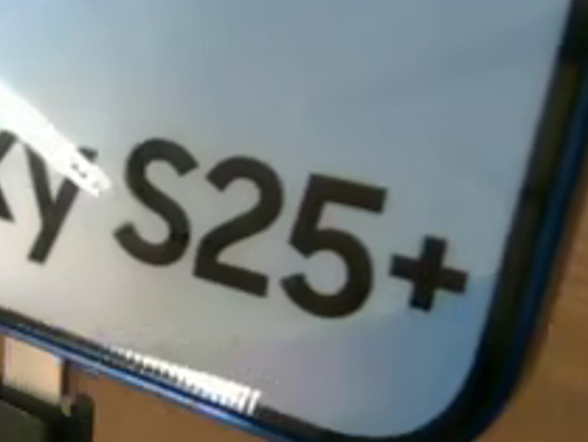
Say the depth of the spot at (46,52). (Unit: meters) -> 0.068 meters
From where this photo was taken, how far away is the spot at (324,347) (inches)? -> 2.6 inches
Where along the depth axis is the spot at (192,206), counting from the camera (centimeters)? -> 6.7 centimeters
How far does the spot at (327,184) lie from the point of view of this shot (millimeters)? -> 64 millimeters
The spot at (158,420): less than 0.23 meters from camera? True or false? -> False
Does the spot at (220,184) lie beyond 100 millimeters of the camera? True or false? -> False
